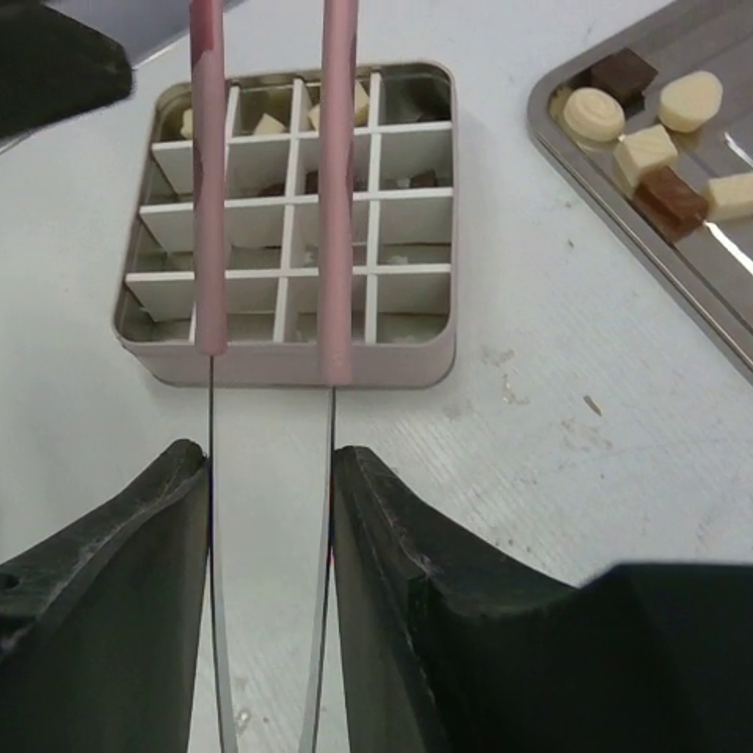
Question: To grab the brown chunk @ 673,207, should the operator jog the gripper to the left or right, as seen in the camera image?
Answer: right

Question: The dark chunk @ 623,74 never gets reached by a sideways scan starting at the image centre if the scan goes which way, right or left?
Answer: left

